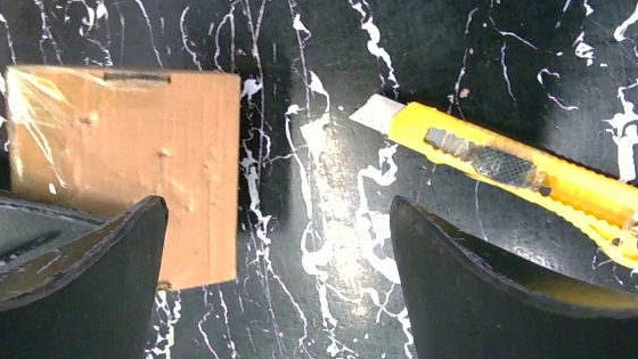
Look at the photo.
Input: Would it be wrong to say the box seen at [105, 138] is in the left half of the picture?
a: yes
b: no
Output: b
Input: Which side should I shove the box seen at [105, 138] from, left or right, so it slides out of the frame across the more distant side edge?
a: left
b: right
Output: a
